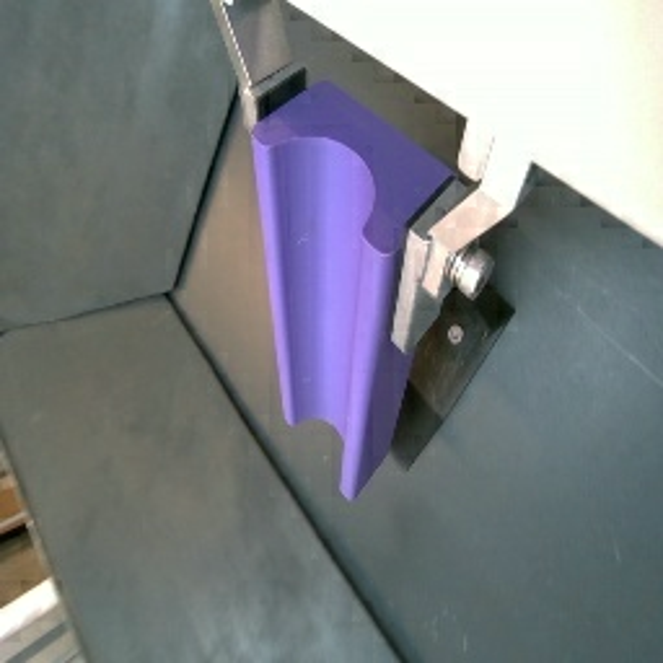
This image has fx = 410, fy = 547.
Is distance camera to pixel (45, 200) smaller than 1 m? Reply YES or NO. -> YES
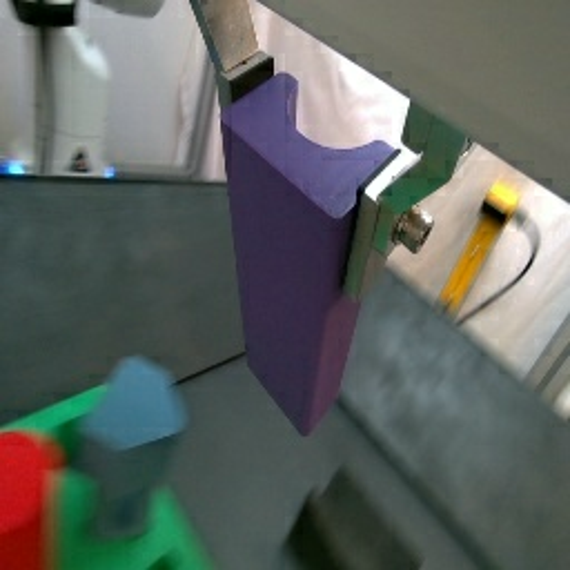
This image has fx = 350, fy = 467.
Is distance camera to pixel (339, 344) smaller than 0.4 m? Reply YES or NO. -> YES
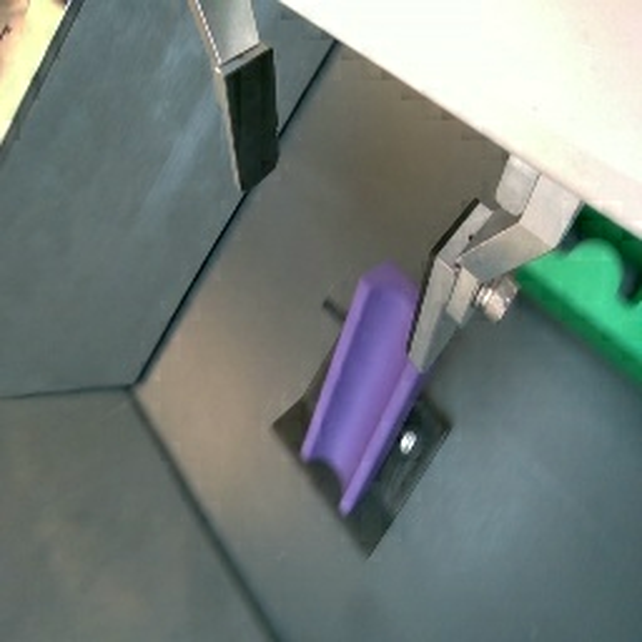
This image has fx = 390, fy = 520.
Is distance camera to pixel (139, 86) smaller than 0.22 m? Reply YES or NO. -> NO
